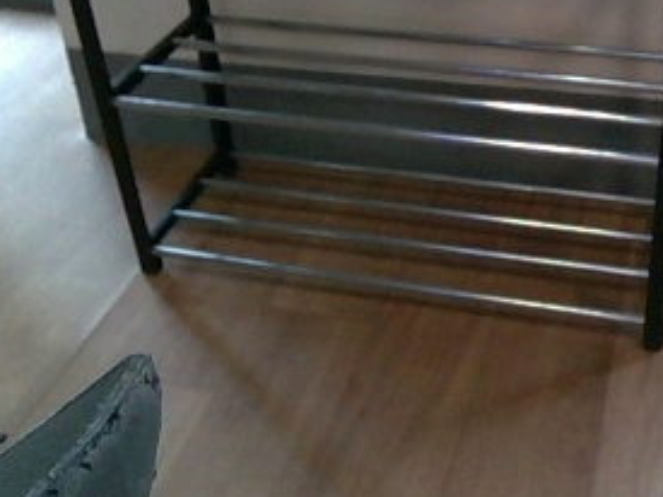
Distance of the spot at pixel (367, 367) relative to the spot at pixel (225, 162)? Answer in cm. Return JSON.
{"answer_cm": 37.2}
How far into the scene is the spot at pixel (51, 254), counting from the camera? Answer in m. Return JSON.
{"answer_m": 1.073}
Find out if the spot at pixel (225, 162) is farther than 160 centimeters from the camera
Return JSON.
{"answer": false}
